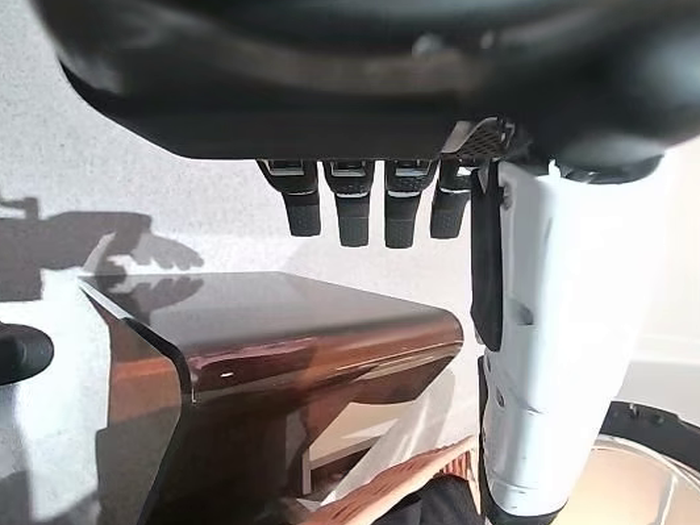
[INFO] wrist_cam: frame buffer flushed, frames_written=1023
In three-dimensional space, how far apart are the box at x=279, y=334 and pixel x=279, y=407? 48 millimeters
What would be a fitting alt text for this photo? Dark robotic fingers hang above a glossy brown object with a rounded edge, beside a white robot arm part.
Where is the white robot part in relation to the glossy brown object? To its right
Which is nearer in depth, pixel x=279, y=407 or pixel x=695, y=328? pixel x=279, y=407
camera to pixel x=404, y=279 longer than camera to the box at x=279, y=334? Write 1 for yes and 0 for no. 1
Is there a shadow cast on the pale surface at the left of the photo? Yes, there is
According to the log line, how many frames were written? The log line says 1023 frames were written.
